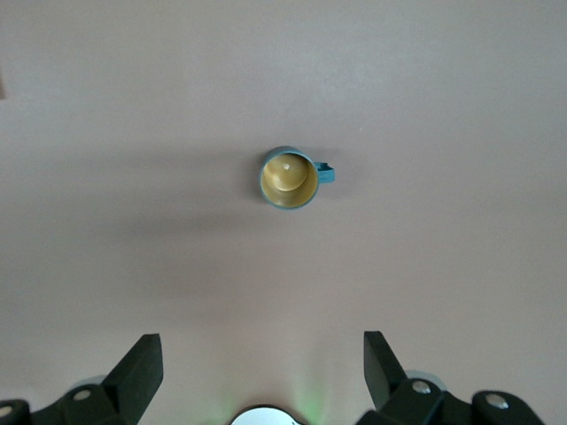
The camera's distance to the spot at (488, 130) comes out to 54.4 centimeters.
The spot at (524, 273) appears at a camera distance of 62.4 centimeters.
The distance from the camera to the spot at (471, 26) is 49.7 centimeters.
